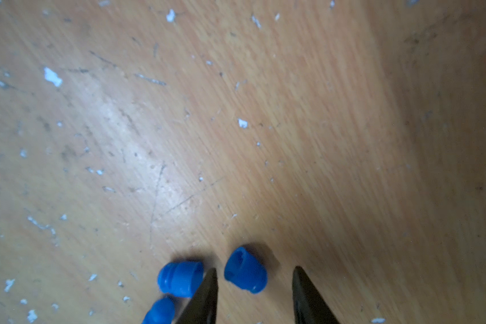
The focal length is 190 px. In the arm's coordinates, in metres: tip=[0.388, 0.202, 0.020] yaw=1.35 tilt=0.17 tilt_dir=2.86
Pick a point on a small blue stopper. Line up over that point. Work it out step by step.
Small blue stopper: at (156, 323)
Spot straight below the gripper: (251, 277)
Offset right in the image ≈ -0.054 m
Offset up in the image ≈ -0.034 m
Image right, in the arm's axes = (cos(yaw), sin(yaw)) = (cos(1.35), sin(1.35)) = (0.219, 0.976)
Image up, in the arm's axes = (-sin(yaw), cos(yaw)) = (-0.976, 0.219)
Move = offset right · image right + offset up · image up = -0.054 · (0.219, 0.976) + (-0.034) · (-0.976, 0.219) = (0.021, -0.060) m
Target = tip + move = (0.388, 0.202) + (0.021, -0.060) = (0.409, 0.142) m
Length of the move = √(0.021² + (-0.060)²) = 0.064 m
Lined up before moving (within 0.02 m)? 0.064 ≥ 0.02, so no
